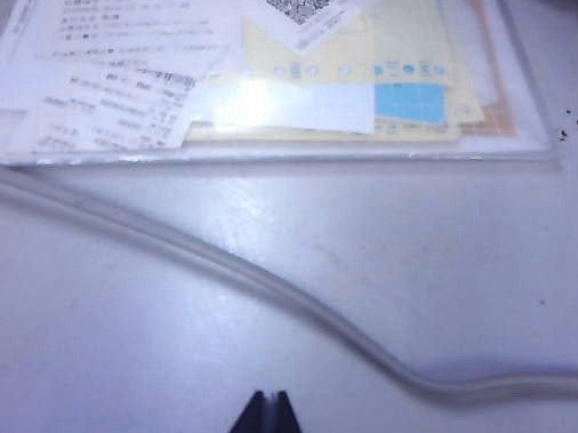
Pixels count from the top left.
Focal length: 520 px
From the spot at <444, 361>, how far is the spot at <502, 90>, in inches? 4.5 inches
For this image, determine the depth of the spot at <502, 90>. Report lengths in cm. 20.7 centimetres
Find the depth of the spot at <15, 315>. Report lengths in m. 0.161 metres
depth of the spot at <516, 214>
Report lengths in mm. 180 millimetres
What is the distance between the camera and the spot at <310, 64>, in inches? 8.2 inches
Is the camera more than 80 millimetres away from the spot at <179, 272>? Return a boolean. true
